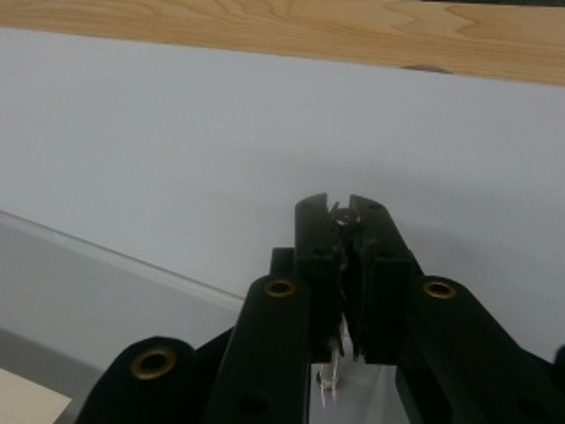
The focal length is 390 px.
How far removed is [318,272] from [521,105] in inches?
5.85

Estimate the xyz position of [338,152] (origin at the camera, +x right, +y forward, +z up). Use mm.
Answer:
(26, 177, 27)

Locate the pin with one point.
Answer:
[332,375]

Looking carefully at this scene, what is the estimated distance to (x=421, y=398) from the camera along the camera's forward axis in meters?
0.07

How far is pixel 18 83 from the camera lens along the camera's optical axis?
0.860 feet

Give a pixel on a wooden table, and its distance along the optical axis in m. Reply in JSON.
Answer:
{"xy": [368, 34], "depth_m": 0.243}

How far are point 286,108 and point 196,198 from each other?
6.5 centimetres

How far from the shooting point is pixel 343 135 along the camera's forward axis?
0.18m

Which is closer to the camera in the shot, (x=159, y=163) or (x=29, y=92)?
(x=159, y=163)

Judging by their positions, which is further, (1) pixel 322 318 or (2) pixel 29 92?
(2) pixel 29 92

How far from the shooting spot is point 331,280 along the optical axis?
7.6 centimetres

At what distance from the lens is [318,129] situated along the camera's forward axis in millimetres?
186

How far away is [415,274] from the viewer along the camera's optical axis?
7.4cm

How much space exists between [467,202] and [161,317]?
0.13 meters

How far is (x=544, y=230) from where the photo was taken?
0.454 feet

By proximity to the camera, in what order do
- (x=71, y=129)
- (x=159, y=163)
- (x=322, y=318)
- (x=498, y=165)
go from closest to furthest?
1. (x=322, y=318)
2. (x=498, y=165)
3. (x=159, y=163)
4. (x=71, y=129)

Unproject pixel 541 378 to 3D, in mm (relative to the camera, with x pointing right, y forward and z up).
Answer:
(34, 48, -22)

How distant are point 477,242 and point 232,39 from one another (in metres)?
0.21

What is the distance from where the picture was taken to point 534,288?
0.426 ft
